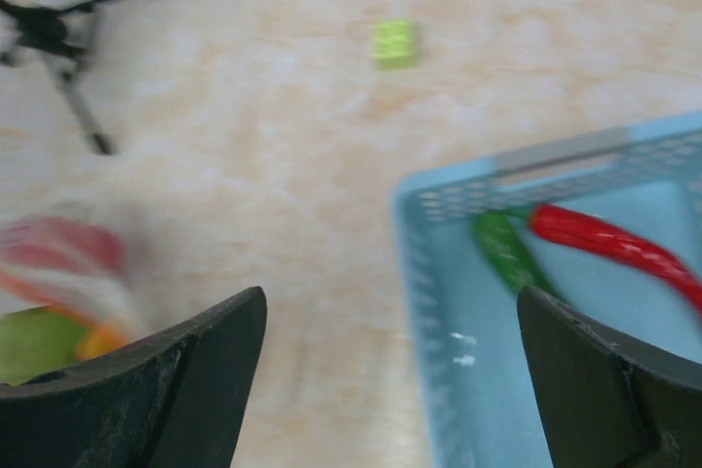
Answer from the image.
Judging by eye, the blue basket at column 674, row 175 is 29.9 centimeters from the camera.
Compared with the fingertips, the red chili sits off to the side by 11.6 centimeters to the right.
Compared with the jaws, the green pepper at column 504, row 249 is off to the right.
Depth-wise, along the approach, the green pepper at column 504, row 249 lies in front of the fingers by 10.2 centimeters.
